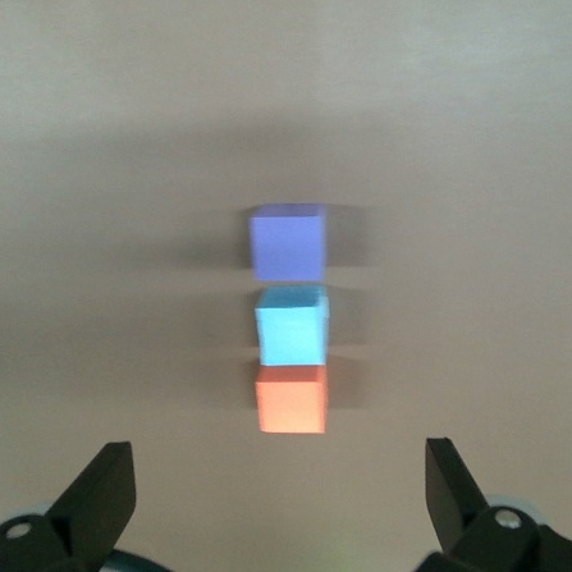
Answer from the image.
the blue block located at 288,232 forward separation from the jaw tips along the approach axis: 0.284 m
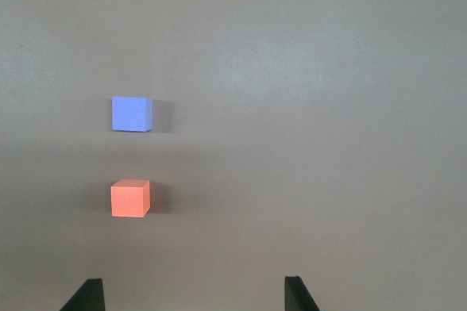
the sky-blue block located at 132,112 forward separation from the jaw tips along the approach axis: 0.409 m
